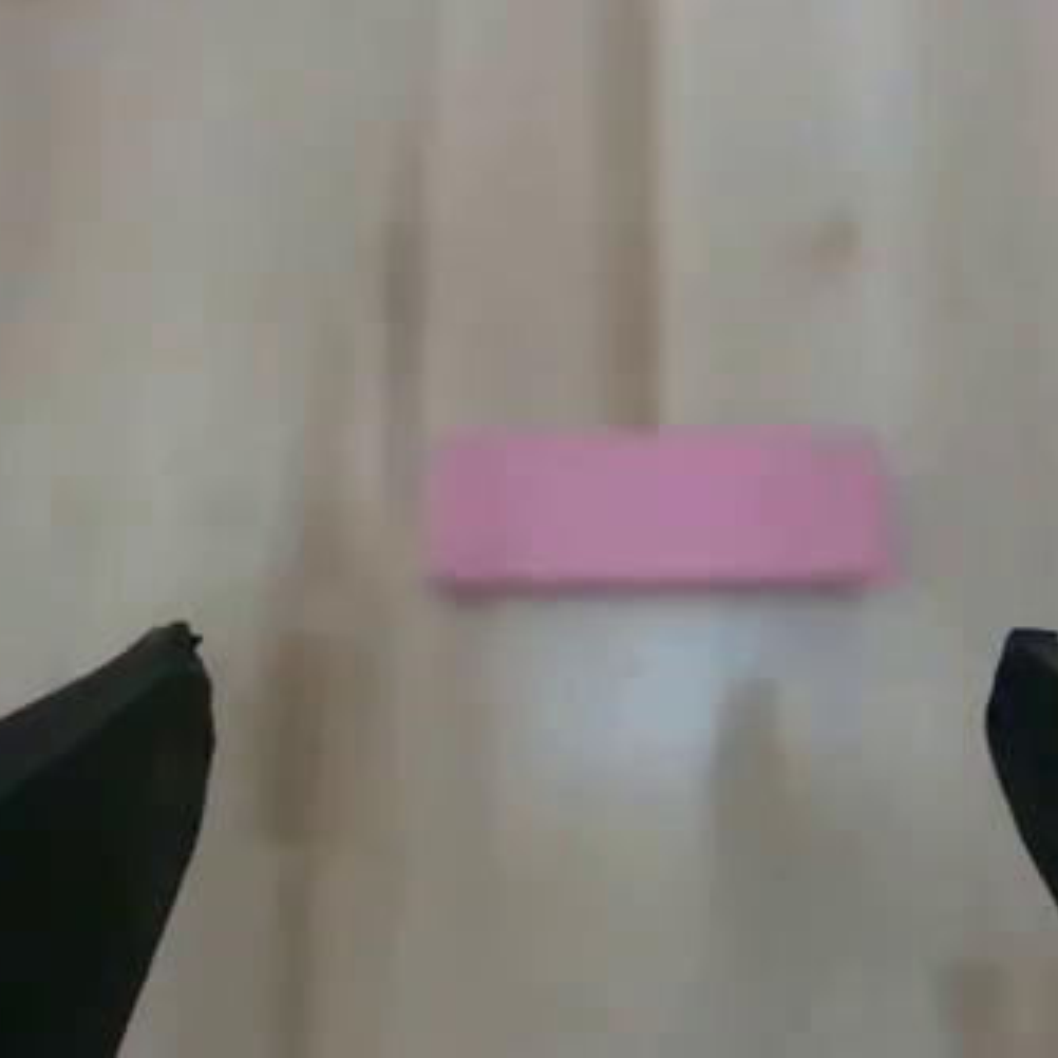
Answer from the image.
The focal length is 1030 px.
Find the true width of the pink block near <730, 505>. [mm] roughly 24 mm
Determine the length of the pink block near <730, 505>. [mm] Looks like 73 mm.
